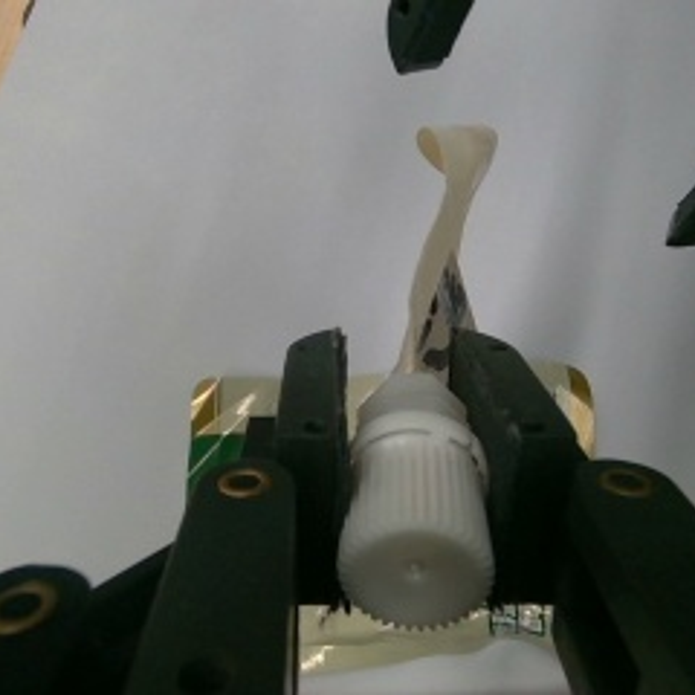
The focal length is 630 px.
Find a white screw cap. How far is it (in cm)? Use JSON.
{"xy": [412, 542], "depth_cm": 7.5}
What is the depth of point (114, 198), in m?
0.35
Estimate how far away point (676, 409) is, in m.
0.26
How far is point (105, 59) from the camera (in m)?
0.38
